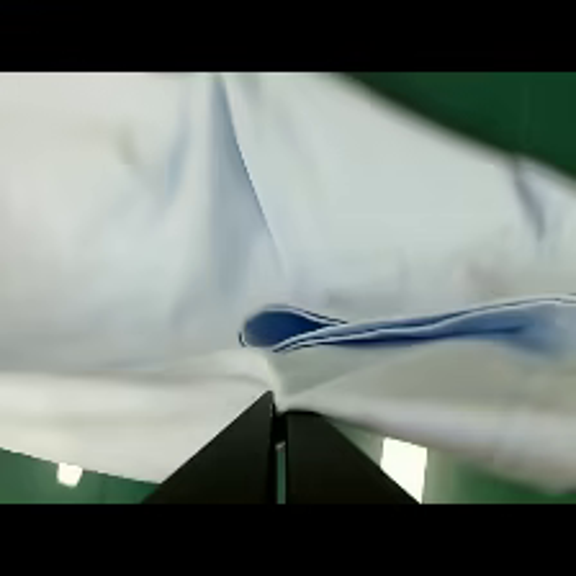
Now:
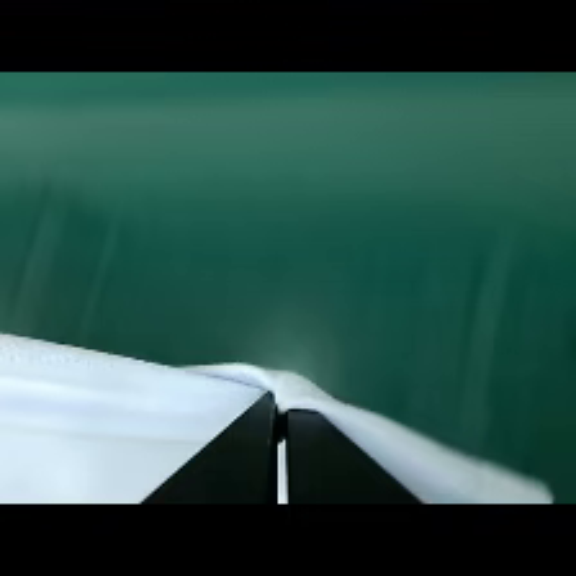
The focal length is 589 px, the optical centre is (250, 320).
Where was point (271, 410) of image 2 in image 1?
on the gripper
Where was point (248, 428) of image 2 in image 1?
on the gripper
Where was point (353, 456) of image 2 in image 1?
on the gripper
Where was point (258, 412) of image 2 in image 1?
on the gripper
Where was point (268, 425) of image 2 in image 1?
on the gripper
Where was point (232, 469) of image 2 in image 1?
on the gripper
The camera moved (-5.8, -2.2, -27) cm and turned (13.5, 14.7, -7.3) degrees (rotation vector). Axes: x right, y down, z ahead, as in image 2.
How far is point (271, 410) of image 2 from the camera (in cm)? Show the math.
In image 1: it moves with the camera, so can't triangulate
Estimated depth ~ 15.0 cm
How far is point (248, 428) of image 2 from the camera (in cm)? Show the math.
In image 1: it moves with the camera, so can't triangulate
Estimated depth ~ 13.8 cm
